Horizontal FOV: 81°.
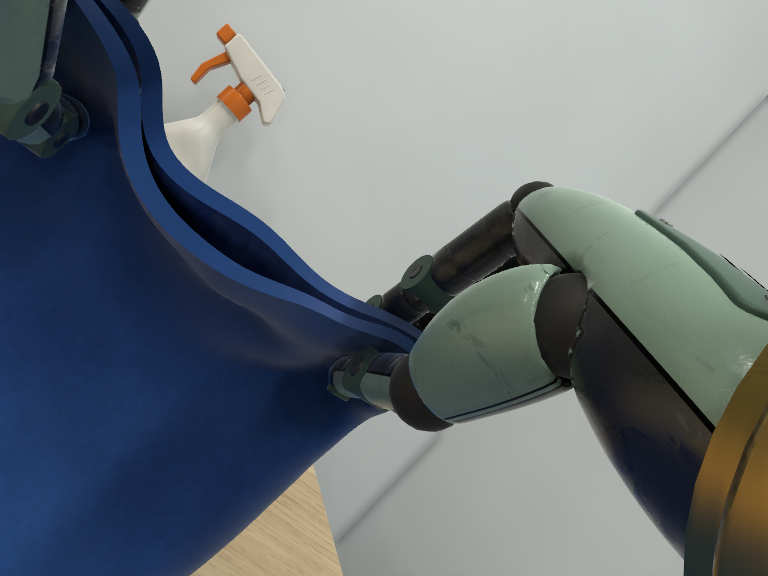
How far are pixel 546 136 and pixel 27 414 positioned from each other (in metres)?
0.740

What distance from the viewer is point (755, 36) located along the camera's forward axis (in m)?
0.799

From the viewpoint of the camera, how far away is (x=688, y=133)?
80.0 cm

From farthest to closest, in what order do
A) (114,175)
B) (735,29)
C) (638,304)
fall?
1. (735,29)
2. (114,175)
3. (638,304)

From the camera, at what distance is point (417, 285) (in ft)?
0.430

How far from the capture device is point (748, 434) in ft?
0.140

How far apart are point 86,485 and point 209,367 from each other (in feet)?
0.162

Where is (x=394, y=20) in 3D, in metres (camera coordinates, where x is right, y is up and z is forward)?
(0.014, 0.362, 0.609)

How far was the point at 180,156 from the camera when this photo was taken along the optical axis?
0.460 metres

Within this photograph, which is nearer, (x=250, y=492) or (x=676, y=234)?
(x=676, y=234)

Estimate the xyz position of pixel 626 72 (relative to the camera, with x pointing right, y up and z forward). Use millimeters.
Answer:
(397, 352, 735)

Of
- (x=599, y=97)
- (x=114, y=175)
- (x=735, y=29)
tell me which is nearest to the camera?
(x=114, y=175)

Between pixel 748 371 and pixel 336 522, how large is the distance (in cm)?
81.4

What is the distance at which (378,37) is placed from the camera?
608mm

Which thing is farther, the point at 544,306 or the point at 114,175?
the point at 114,175

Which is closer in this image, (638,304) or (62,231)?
(638,304)

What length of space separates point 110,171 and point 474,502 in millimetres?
640

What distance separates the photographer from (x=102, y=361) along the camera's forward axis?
5.81 inches

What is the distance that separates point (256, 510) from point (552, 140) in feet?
2.365

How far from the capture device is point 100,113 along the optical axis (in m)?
0.118

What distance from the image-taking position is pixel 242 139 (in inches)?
22.99

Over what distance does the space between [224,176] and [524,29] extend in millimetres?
487

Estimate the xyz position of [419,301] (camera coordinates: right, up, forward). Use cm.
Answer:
(1.1, -0.4, 13.5)
